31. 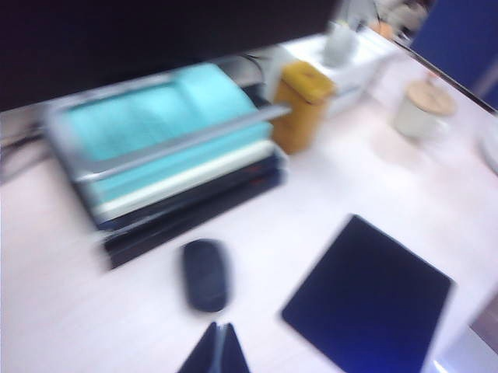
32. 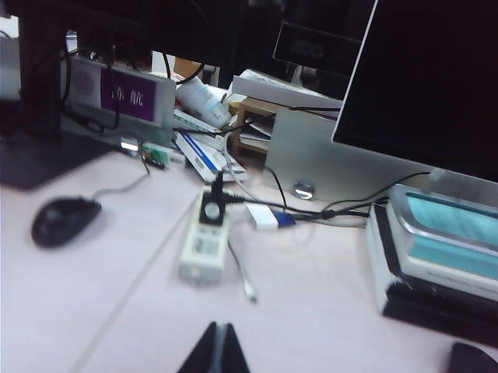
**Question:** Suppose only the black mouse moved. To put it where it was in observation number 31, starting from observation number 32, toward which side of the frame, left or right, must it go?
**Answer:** Right.

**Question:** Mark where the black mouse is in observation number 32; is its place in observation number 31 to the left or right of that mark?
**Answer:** Right.

